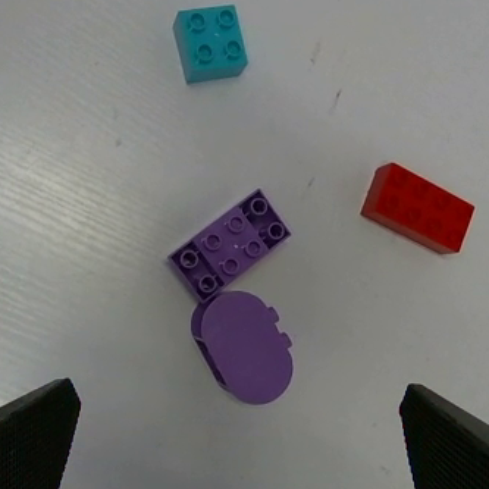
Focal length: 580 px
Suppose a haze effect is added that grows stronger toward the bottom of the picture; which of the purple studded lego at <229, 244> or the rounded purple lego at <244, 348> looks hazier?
the rounded purple lego
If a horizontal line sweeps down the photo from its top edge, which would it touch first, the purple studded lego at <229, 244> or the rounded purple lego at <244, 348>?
the purple studded lego
